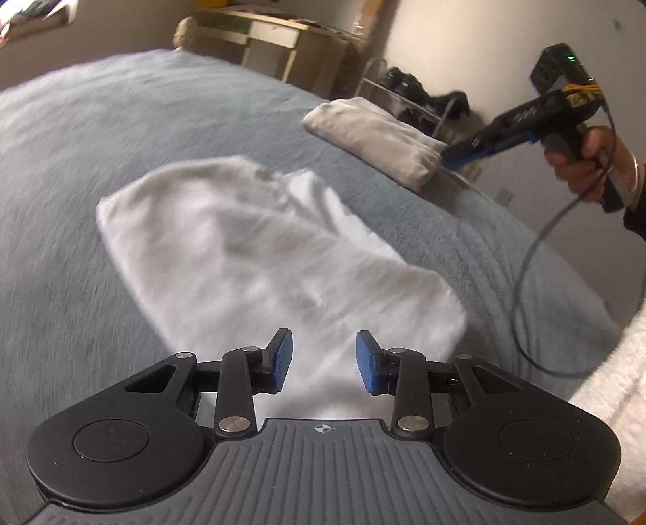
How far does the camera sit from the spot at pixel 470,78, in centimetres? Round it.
114 cm
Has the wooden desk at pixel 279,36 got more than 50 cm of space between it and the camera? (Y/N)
Y
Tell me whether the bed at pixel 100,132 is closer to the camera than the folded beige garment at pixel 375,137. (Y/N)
Y
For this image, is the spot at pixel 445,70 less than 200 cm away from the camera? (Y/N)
Y
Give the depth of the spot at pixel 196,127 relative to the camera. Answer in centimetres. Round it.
38 cm
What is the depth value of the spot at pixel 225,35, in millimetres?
1129 mm
